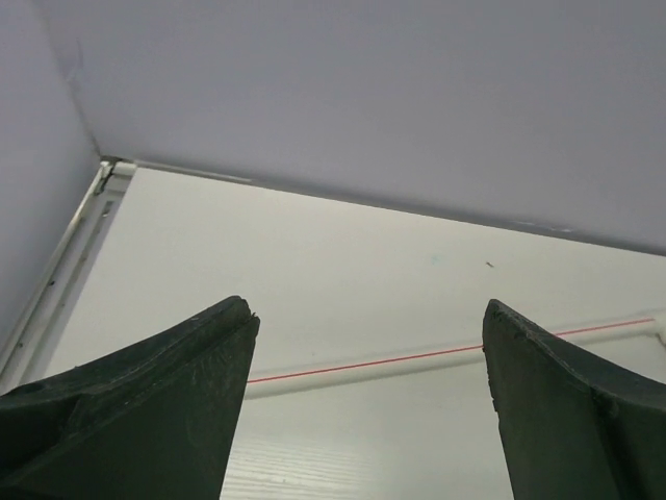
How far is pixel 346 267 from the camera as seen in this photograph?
0.627 m

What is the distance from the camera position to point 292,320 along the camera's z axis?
1.899ft

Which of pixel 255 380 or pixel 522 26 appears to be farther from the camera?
pixel 255 380

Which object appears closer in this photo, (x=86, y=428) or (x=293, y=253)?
(x=86, y=428)

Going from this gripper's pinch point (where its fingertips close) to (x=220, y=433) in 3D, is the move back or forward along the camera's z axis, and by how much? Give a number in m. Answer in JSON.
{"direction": "back", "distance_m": 0.027}

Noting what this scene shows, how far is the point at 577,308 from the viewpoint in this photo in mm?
630

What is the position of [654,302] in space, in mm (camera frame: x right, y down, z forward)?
(500, 82, 650)

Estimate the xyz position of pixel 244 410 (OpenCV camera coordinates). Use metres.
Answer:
(-0.099, 0.182, 0.519)

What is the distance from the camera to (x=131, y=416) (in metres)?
0.083

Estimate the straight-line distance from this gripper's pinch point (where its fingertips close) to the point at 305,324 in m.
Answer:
0.438

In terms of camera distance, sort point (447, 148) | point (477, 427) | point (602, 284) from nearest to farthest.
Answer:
point (477, 427) → point (447, 148) → point (602, 284)

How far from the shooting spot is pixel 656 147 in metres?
0.540

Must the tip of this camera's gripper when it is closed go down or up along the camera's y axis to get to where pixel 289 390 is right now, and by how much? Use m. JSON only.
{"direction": "down", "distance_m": 0.146}

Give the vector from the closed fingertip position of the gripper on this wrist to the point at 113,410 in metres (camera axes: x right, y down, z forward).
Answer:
(-0.047, 0.008, -0.072)

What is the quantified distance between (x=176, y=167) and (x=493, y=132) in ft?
1.492

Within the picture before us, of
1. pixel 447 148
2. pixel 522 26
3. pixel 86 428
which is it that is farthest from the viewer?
pixel 447 148

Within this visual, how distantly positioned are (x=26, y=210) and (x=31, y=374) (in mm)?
185

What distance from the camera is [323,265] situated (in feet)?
2.053

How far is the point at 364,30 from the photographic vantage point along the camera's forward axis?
18.52 inches

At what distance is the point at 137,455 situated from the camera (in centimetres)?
8.4

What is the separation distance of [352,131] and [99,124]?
34.5cm

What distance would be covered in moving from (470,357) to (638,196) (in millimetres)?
352

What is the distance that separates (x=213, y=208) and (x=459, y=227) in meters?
0.363

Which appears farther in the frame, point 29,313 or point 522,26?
point 29,313

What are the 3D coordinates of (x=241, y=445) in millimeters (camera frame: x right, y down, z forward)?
(-98, 213, 500)

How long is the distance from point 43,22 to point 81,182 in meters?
0.210

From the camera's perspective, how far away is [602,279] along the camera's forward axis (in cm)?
66.0
